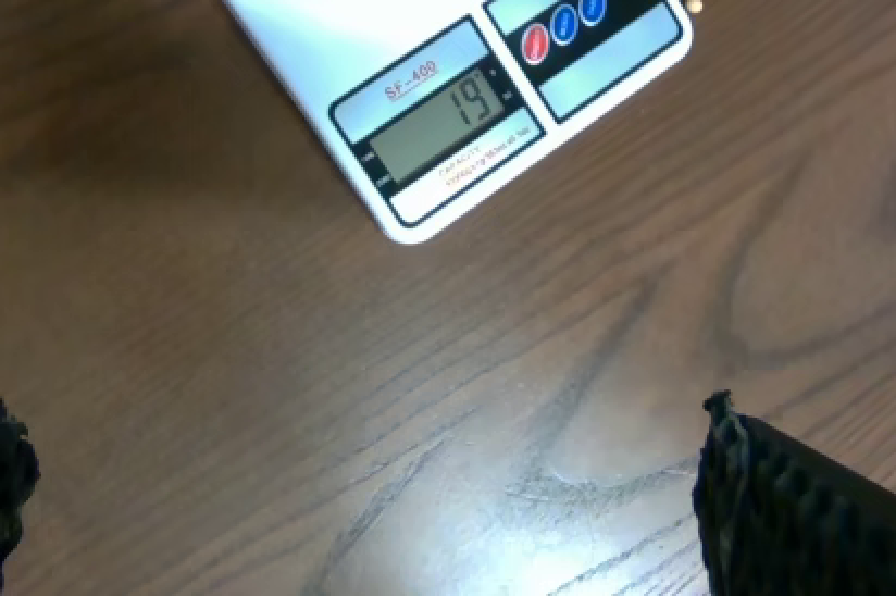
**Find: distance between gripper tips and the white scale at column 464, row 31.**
About 20.5 cm

